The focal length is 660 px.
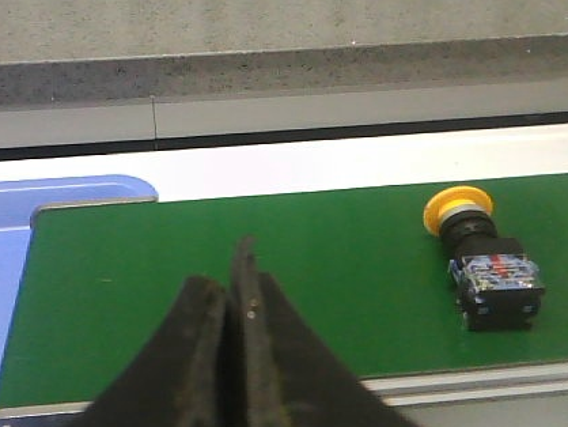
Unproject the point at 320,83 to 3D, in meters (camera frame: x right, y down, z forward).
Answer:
(0.032, -0.115, 0.589)

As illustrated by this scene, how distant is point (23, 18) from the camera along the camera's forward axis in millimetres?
606

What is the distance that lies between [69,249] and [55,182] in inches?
5.23

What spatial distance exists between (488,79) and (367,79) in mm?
111

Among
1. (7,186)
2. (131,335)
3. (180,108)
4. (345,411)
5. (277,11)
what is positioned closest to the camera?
(345,411)

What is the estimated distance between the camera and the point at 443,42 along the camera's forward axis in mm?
582

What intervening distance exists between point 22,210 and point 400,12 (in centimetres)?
38.6

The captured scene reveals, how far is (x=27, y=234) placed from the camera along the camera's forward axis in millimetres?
497

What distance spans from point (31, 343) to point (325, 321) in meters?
0.149

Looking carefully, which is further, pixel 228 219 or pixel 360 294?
pixel 228 219

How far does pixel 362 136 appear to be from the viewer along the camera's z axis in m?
0.637

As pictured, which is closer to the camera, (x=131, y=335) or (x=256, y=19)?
(x=131, y=335)

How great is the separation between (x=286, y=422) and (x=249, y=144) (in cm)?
55.6

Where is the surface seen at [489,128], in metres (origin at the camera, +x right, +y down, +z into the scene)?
(0.195, -0.081, 0.650)

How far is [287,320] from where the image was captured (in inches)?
3.82

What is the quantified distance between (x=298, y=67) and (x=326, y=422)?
0.524 m

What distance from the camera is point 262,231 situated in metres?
0.410

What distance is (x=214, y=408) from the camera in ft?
0.302

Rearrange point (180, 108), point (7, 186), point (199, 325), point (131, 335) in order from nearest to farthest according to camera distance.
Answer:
point (199, 325) → point (131, 335) → point (7, 186) → point (180, 108)

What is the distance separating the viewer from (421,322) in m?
0.356

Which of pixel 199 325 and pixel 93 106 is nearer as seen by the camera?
pixel 199 325

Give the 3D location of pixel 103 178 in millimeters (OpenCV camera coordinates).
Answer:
(-141, -27, 511)

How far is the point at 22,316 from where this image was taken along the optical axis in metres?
0.346
